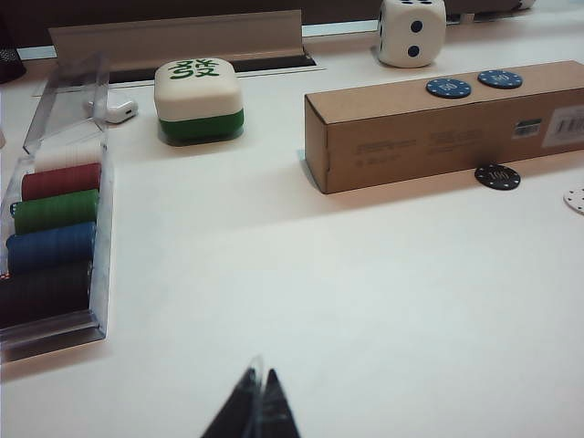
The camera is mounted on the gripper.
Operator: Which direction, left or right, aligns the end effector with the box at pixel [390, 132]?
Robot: right
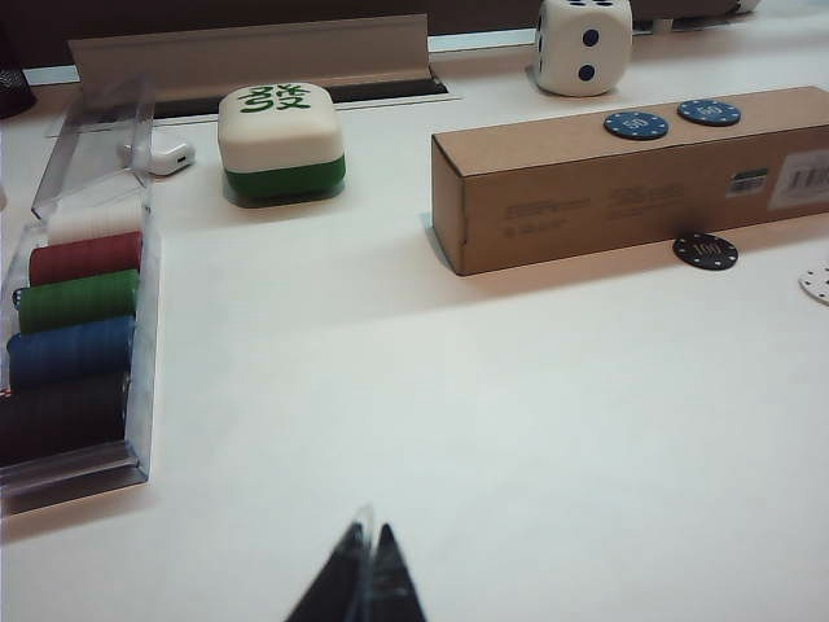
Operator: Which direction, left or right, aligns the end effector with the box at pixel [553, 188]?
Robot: right
